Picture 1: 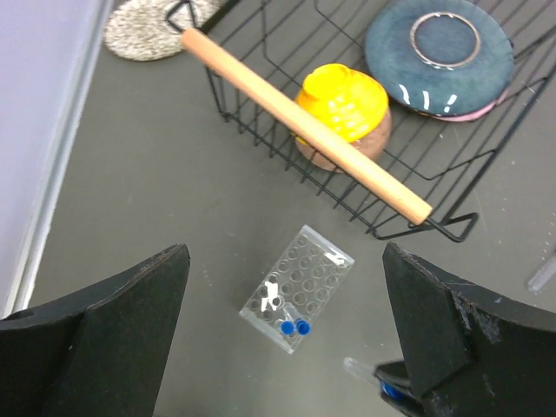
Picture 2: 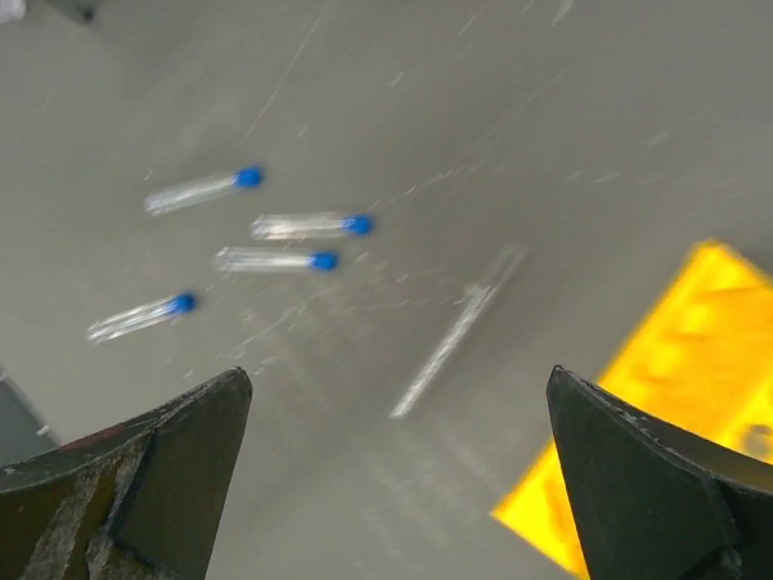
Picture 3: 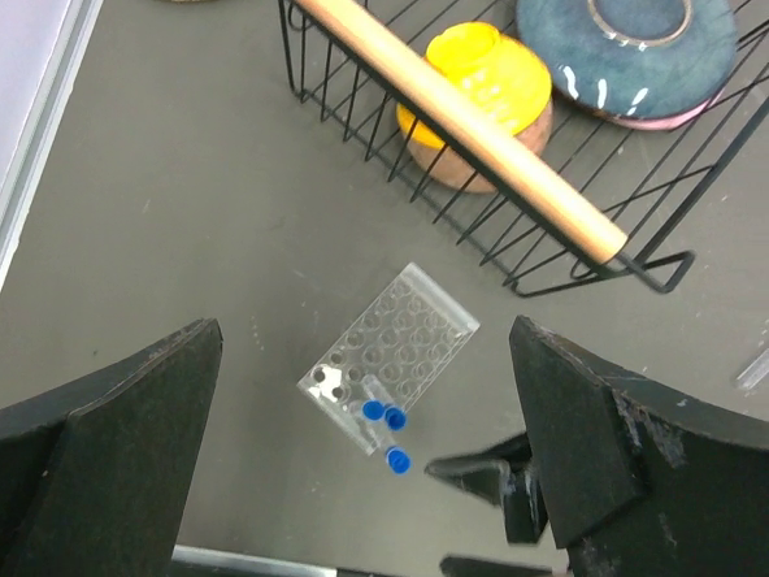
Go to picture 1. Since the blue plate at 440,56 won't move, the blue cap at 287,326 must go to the right in the image to meet it.
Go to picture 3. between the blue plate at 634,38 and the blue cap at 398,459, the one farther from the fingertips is the blue plate.
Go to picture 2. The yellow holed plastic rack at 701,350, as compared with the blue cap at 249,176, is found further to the right in the image.
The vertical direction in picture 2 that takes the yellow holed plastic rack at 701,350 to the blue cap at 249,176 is up.
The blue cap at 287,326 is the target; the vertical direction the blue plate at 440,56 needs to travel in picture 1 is down.
